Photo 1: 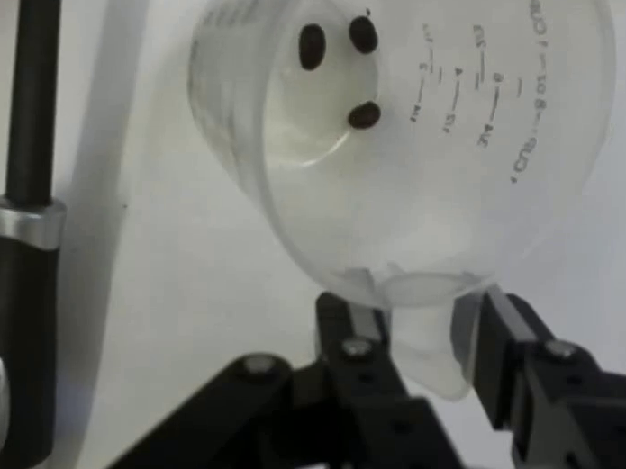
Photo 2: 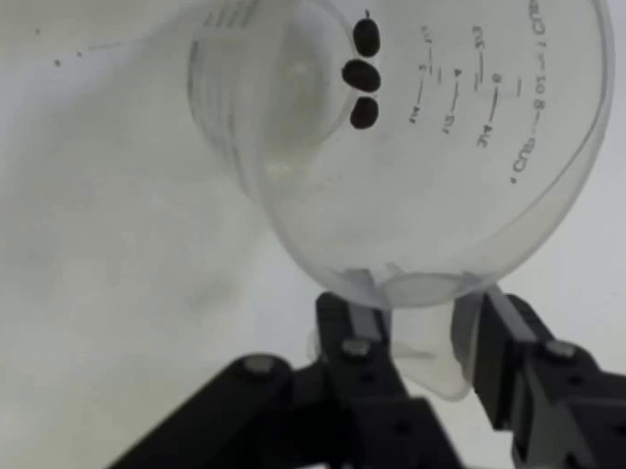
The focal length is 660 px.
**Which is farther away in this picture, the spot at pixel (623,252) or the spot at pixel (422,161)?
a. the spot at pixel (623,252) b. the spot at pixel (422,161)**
a

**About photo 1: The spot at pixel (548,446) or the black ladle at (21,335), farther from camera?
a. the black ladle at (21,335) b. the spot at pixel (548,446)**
a

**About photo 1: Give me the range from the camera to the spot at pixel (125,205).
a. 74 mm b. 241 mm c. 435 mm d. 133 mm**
b

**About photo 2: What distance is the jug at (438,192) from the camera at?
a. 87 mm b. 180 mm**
b

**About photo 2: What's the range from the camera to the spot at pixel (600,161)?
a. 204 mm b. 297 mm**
b

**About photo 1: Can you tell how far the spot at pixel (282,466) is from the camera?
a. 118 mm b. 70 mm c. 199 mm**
a

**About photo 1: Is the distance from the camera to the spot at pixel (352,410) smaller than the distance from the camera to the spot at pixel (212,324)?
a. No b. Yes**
b

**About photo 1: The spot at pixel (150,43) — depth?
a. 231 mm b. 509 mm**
a

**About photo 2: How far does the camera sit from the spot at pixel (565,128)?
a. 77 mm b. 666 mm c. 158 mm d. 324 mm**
c

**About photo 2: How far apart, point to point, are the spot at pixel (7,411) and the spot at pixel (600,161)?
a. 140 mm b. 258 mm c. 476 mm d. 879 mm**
b

